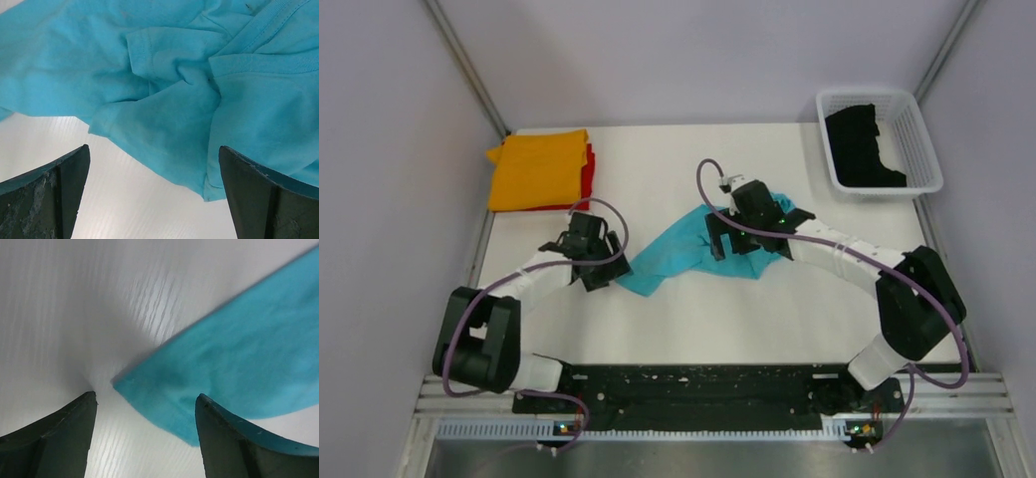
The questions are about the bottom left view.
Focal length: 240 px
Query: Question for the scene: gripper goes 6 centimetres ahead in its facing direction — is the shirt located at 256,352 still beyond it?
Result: no
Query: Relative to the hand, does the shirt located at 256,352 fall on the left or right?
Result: right
